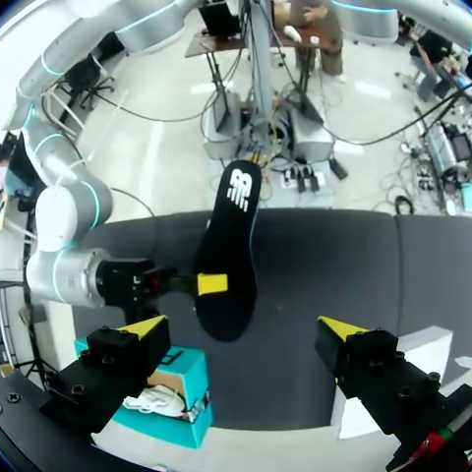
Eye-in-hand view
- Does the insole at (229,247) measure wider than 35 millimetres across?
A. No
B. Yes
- B
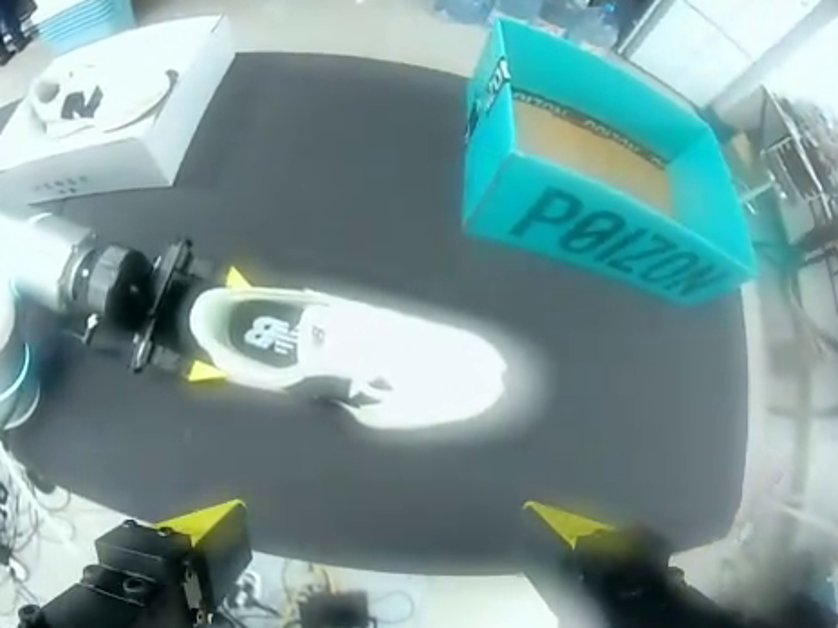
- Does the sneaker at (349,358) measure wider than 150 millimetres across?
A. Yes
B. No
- B
